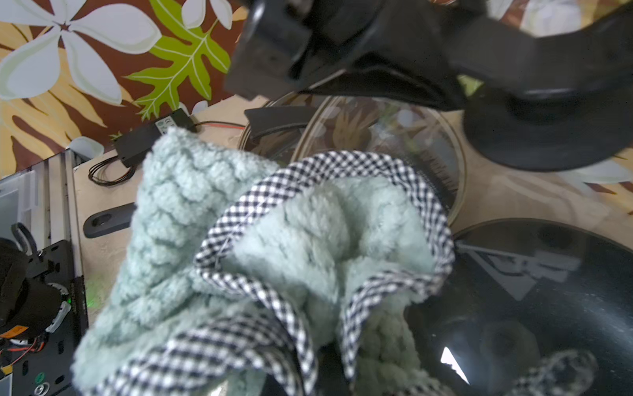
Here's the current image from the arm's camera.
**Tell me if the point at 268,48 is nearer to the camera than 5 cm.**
No.

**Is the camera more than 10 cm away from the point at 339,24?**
No.

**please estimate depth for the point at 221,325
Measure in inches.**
About 2.5 in.

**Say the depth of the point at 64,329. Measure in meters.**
The camera is 0.329 m from the point at 64,329.

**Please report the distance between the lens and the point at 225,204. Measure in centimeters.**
8.4 cm or so.

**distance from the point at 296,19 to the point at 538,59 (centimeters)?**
Looks like 10.0 cm.

